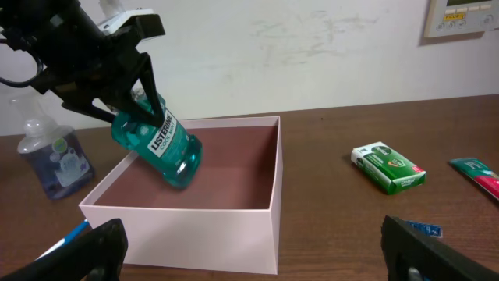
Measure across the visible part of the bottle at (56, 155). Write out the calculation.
Physical size ≈ 16.9 cm
Edges: (17, 97), (78, 189)
Size in pixels = √((78 - 17)² + (189 - 97)²) = 110 px
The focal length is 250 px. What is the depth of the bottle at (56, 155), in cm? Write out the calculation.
Depth = focal length · physical size / size in pixels = 250 · 16.9 / 110 = 38.4 cm
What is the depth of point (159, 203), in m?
0.382
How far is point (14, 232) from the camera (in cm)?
36.2
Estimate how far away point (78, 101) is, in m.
0.249
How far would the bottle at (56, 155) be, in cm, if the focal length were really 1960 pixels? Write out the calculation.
Depth = focal length · physical size / size in pixels = 1960 · 16.9 / 110 = 301.1 cm
